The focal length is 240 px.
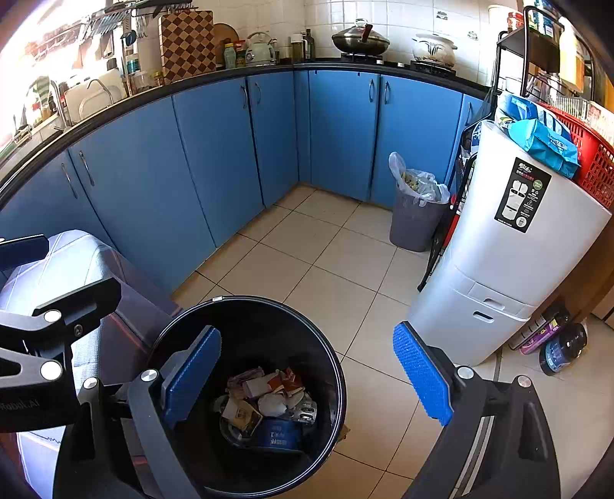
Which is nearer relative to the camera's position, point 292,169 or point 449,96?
point 449,96

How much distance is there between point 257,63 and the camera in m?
1.00

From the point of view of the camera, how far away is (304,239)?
1.13m

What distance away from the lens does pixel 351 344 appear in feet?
2.50

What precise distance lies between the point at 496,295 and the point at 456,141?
0.74m

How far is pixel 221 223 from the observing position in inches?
39.64

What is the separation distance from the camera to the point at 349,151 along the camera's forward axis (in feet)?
3.70

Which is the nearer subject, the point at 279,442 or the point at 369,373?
the point at 279,442

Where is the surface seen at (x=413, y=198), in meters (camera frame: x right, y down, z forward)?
(0.427, -0.253, 0.858)

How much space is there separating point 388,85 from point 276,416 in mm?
1202

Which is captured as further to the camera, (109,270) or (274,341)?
(274,341)

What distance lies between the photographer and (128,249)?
0.63 meters

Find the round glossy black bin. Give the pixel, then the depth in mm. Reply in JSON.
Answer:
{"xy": [330, 353], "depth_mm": 213}

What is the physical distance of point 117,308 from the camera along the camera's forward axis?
0.19 meters

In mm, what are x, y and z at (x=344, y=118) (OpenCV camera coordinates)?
(184, -709, 1005)

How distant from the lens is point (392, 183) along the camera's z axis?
1.12 m

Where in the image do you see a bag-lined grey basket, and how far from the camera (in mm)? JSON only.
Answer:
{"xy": [412, 224], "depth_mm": 953}

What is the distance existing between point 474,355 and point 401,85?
3.638ft

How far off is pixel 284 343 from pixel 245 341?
6.3 cm
